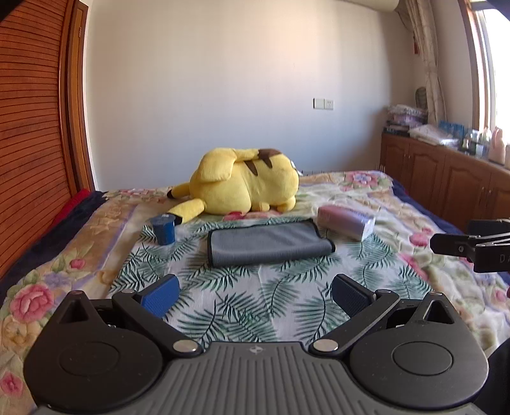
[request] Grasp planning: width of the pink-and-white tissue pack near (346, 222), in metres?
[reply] About 0.075 metres, judging by the image.
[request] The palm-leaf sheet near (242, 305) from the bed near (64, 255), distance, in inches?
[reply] 19.3 inches
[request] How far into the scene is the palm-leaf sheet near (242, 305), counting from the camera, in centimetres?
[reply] Close to 39.5 centimetres.
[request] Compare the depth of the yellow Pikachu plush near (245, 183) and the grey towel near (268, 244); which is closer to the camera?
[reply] The grey towel, I think.
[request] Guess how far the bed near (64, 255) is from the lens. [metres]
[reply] 0.464 metres from the camera.
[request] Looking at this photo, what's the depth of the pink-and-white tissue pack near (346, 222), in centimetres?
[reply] The depth is 60.3 centimetres.
